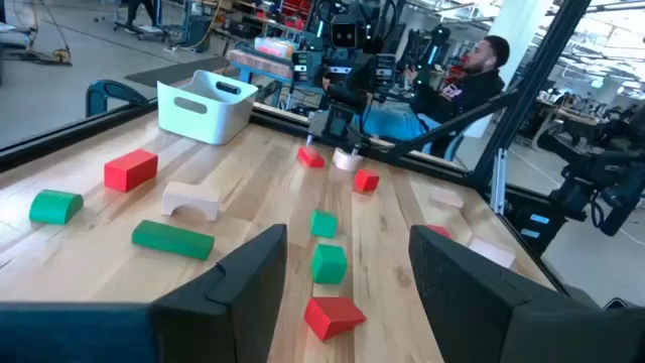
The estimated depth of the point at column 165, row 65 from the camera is 431.9 cm.
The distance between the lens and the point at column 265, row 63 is 176.2 cm.
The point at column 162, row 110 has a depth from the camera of 56.2 cm.
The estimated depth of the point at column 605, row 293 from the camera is 221.9 cm.
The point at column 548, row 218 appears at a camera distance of 80.6 cm.
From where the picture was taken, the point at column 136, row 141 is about 51.2 cm away.
